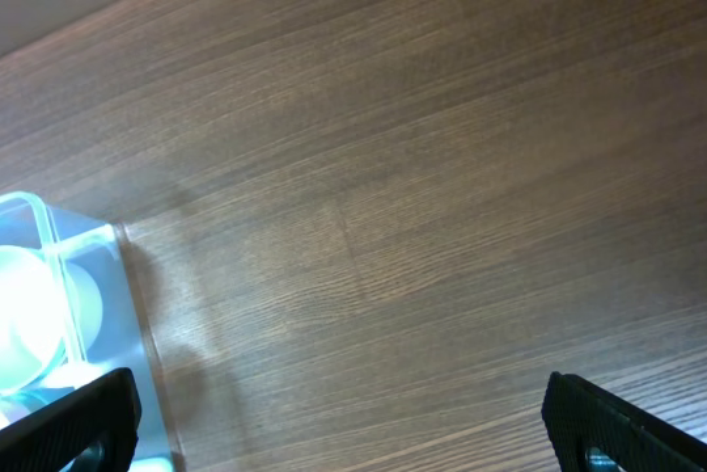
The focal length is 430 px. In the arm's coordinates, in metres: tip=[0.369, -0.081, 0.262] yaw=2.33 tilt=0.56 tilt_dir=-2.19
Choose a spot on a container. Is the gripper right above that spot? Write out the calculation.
Container: pixel (39, 329)
Where the gripper would land: (391, 311)
Error right in the picture: about -0.323 m
Error up in the picture: about -0.020 m
Picture right, in the arm's axes = (cos(yaw), sin(yaw)) = (cos(2.33), sin(2.33)) = (-0.688, 0.725)
Picture up, in the arm's axes = (-sin(yaw), cos(yaw)) = (-0.725, -0.688)
Move = error right * picture right + error up * picture up = -0.323 * (-0.688, 0.725) + (-0.020) * (-0.725, -0.688) = (0.237, -0.220) m
Target = tip + move = (0.369, -0.081) + (0.237, -0.220) = (0.606, -0.301) m
Length of the move = sqrt(0.237^2 + (-0.220)^2) = 0.323 m
Lined up (within 0.02 m)? 0.323 >= 0.02, so no
